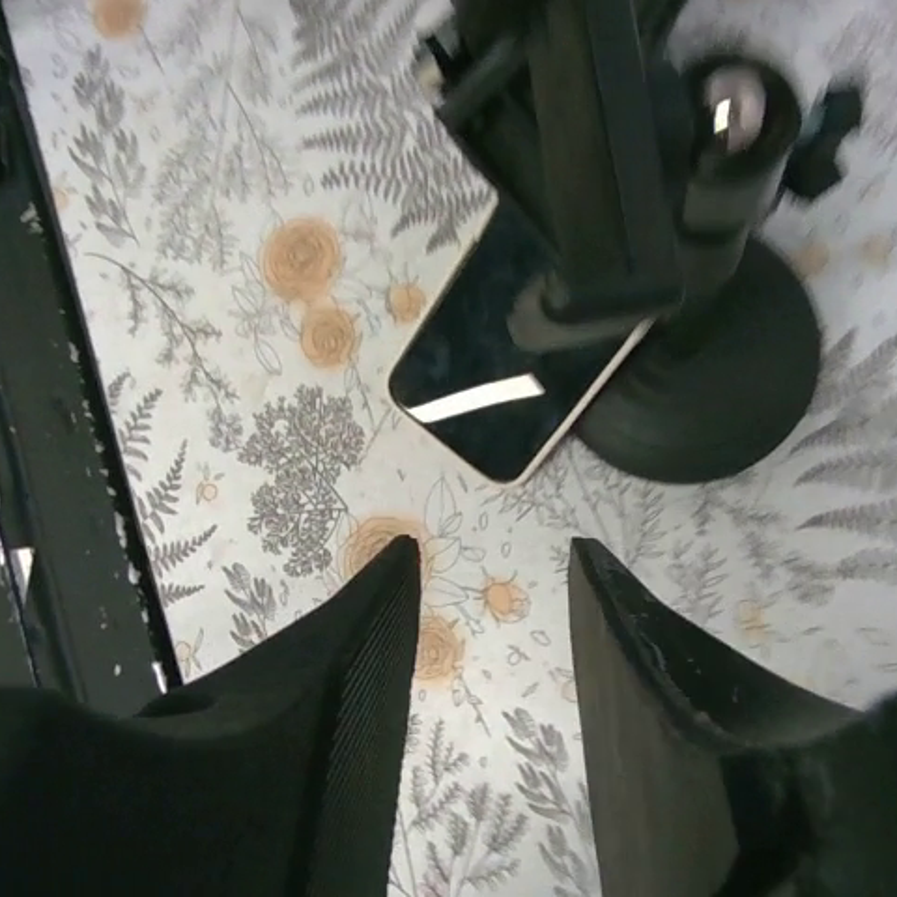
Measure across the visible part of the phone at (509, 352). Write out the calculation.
Actual size ≈ 7.4 cm
Opposite edges: (440, 297), (581, 410)
Size in pixels = √((581 - 440)² + (410 - 297)²) = 181 px
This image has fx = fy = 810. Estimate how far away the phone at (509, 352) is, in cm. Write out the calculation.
Depth = focal length × actual size / size in pixels = 810 × 7.4 / 181 = 33.1 cm
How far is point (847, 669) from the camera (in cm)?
31.8
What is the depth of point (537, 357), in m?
0.33
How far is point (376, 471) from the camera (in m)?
0.36
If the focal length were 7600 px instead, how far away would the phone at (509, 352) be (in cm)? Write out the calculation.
Depth = focal length × actual size / size in pixels = 7600 × 7.4 / 181 = 310.7 cm
